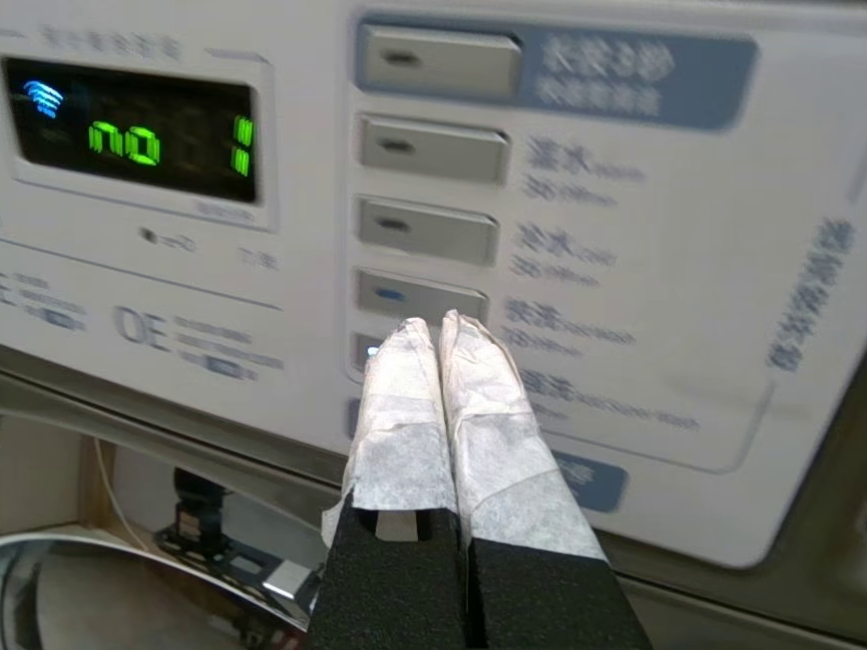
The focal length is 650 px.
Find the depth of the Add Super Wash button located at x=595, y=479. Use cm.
15.4 cm.
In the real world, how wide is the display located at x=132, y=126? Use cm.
2.7 cm.
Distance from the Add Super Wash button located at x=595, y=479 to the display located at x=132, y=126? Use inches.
5.7 in.
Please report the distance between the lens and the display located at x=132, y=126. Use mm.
163 mm.
